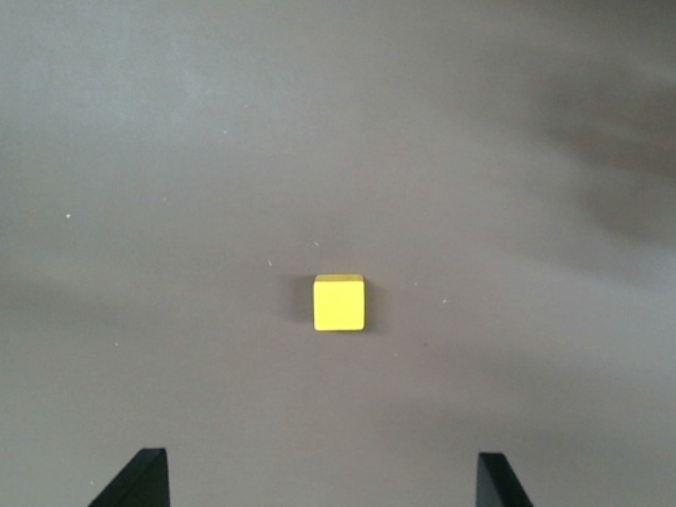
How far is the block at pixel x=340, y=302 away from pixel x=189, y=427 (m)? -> I get 0.24 m.
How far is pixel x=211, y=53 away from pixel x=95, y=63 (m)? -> I get 0.12 m.
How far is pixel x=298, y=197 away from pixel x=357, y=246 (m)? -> I get 0.08 m.
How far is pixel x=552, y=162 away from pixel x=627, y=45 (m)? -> I get 0.14 m.
